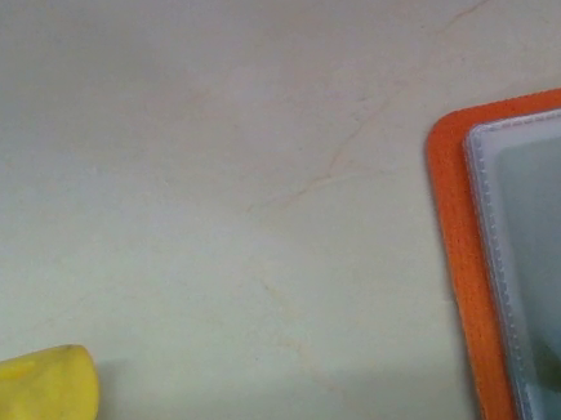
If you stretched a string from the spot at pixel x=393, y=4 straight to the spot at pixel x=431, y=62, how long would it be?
The distance separating the spot at pixel x=393, y=4 and the spot at pixel x=431, y=62 is roughly 0.014 m.
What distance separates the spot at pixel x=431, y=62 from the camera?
Seen from the camera, the spot at pixel x=431, y=62 lies at a depth of 0.098 m.
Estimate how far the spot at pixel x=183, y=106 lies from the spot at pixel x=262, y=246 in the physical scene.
The estimated distance from the spot at pixel x=183, y=106 to the spot at pixel x=262, y=246 is 0.032 m.
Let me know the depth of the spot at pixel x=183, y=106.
The camera sees the spot at pixel x=183, y=106 at a depth of 0.103 m.
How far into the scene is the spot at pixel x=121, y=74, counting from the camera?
The spot at pixel x=121, y=74 has a depth from the camera of 0.104 m.
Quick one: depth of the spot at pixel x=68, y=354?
The scene depth at the spot at pixel x=68, y=354 is 0.092 m.
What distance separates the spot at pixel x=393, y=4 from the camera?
From where the picture was taken, the spot at pixel x=393, y=4 is about 0.098 m away.
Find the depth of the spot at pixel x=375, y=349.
The estimated depth of the spot at pixel x=375, y=349 from the camera is 0.101 m.
